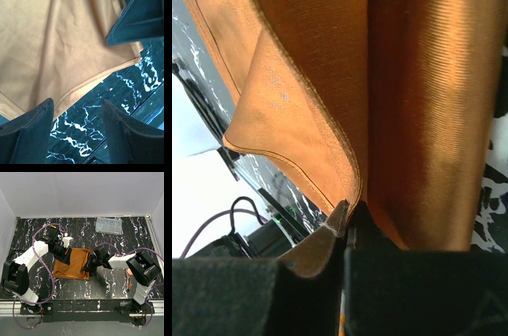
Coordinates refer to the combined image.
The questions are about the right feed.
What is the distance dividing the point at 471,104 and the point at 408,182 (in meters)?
0.043

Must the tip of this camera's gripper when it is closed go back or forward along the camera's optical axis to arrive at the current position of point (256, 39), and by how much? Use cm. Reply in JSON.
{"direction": "forward", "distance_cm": 2.3}

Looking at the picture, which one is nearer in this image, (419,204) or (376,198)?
(419,204)

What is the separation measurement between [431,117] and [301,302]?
6.0 cm

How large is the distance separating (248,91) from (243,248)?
0.321 m

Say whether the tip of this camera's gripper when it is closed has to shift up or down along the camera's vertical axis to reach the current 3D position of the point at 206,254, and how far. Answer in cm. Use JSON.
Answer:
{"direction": "down", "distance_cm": 10.1}

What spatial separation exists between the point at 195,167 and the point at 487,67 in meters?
0.684

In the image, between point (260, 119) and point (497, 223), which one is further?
point (260, 119)

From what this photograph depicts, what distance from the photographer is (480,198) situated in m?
0.098

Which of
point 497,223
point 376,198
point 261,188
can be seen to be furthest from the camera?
point 261,188

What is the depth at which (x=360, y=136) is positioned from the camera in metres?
0.112

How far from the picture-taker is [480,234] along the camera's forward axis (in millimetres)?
109

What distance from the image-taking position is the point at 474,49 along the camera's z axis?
0.212ft

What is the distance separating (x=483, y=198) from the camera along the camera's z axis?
0.097 m

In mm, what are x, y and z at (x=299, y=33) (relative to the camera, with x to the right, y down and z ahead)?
(-12, -38, 88)

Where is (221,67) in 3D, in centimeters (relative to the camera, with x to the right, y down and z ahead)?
(-9.7, -8.2, 25.8)

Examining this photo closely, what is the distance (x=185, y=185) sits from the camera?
0.665 meters

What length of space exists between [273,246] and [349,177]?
14.22 inches

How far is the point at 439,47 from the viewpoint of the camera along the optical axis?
0.069m

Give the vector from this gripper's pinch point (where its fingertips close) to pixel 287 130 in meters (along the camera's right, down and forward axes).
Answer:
(-0.038, -0.043, 0.043)

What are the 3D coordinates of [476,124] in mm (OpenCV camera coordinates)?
(36, -11, 76)

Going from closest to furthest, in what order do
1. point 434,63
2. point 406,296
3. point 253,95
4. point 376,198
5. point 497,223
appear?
1. point 406,296
2. point 434,63
3. point 497,223
4. point 376,198
5. point 253,95

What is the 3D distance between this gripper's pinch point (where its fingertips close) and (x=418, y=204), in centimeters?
4.5

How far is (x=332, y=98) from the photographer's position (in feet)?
0.329

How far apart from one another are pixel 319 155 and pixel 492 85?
125 millimetres

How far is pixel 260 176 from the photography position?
0.458 m

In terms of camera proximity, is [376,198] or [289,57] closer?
[289,57]
